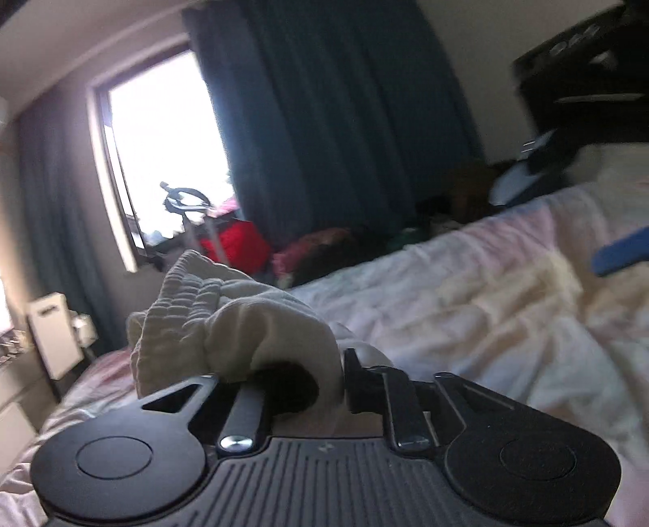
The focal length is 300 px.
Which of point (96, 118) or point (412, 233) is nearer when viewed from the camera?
point (412, 233)

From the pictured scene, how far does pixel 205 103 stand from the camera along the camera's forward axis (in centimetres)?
149.8

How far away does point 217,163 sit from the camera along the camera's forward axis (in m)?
1.59

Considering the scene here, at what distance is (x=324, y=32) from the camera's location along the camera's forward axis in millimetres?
1369

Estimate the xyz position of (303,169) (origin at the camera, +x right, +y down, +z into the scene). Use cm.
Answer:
(-12.6, -59.2, 152.9)

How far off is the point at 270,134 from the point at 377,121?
60.0 cm

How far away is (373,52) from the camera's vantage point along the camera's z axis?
1.43 metres

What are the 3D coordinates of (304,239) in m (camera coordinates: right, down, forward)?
(-0.112, -0.207, 1.494)

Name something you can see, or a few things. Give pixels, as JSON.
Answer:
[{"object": "bright window", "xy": [162, 162]}]

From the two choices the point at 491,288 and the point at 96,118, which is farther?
the point at 96,118

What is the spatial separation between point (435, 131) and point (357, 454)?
188.7cm

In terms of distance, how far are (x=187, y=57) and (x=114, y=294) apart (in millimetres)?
1628

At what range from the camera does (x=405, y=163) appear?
1.59m

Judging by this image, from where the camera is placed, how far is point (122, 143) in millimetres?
1484

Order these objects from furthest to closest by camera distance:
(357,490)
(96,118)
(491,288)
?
(96,118) → (491,288) → (357,490)

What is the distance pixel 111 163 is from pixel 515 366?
2.21 metres

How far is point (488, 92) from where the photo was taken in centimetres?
129.1

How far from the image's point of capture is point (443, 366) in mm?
278
